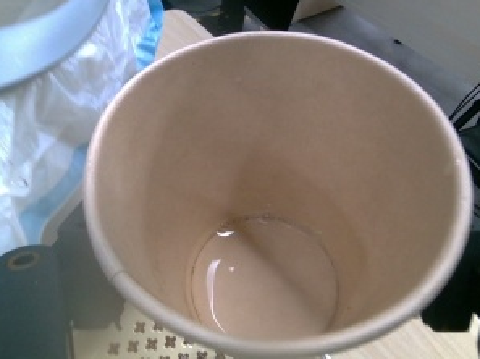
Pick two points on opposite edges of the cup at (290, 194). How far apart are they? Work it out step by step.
True size ≈ 7.2 cm
Endpoints: (84, 194), (471, 194)
Size in the image = 471 − 84 = 387 px
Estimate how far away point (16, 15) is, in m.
0.281
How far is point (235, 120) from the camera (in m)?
0.115
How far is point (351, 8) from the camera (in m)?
1.599
